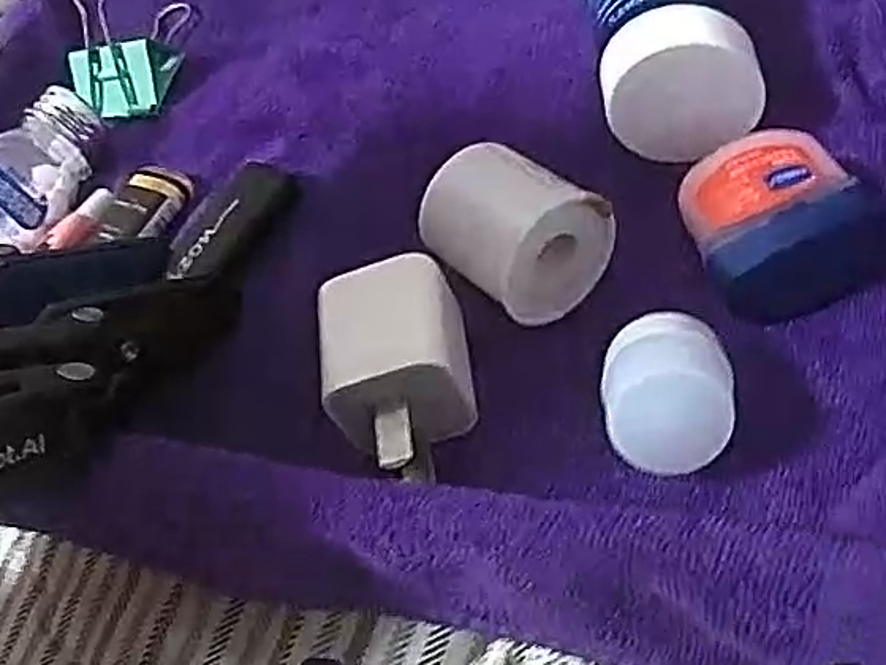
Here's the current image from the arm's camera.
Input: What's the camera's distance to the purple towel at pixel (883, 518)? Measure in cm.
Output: roughly 13.6 cm
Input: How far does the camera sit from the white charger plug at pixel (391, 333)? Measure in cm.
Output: roughly 18.0 cm
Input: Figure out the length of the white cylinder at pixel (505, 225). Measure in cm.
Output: roughly 4.1 cm
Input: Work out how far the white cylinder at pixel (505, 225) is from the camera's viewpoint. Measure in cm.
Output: roughly 18.7 cm
